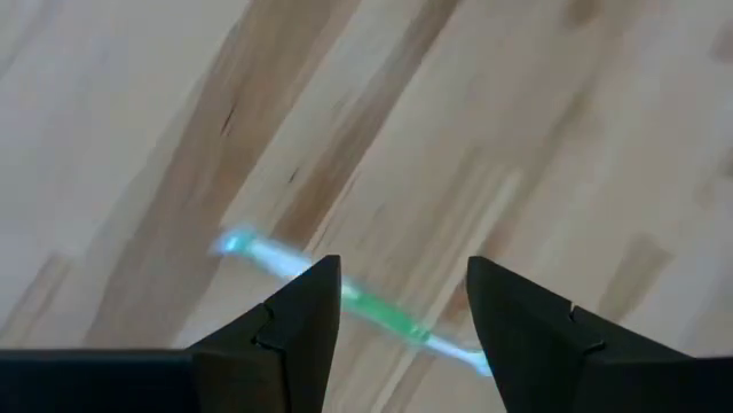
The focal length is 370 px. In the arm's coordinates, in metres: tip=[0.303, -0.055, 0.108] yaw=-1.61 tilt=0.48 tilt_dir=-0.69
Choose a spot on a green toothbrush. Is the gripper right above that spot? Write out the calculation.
Green toothbrush: at (356, 301)
Spot straight below the gripper: (335, 250)
Gap right in the picture ~ 0.011 m
Gap up in the picture ~ -0.029 m
Picture right, in the arm's axes = (cos(yaw), sin(yaw)) = (cos(-1.61), sin(-1.61)) = (-0.039, -0.999)
Picture up, in the arm's axes = (-sin(yaw), cos(yaw)) = (0.999, -0.039)
Move = gap right * picture right + gap up * picture up = 0.011 * (-0.039, -0.999) + (-0.029) * (0.999, -0.039) = (-0.029, -0.010) m
New position = tip + move = (0.303, -0.055) + (-0.029, -0.010) = (0.274, -0.065) m
Distance to move = sqrt((-0.029)**2 + (-0.010)**2) = 0.031 m
Lined up (within 0.02 m)? 0.031 >= 0.02, so no
